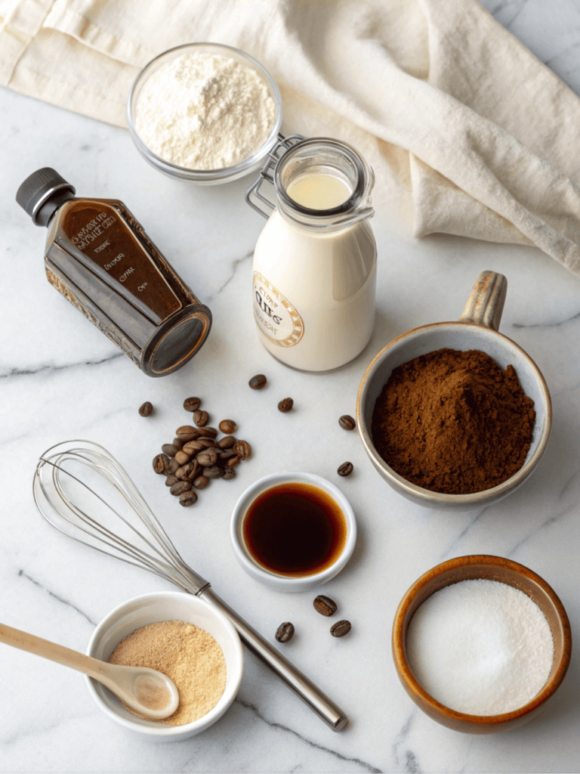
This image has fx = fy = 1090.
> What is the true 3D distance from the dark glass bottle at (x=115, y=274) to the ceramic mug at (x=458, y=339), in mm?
Roughly 212 mm.
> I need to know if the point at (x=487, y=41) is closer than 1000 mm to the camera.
yes
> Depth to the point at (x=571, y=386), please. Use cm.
Estimated at 69.0 cm.
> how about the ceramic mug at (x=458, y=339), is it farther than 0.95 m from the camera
no
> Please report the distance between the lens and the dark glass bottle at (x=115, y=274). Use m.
That's 0.670 m.
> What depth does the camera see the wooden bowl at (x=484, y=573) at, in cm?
Roughly 61.5 cm.
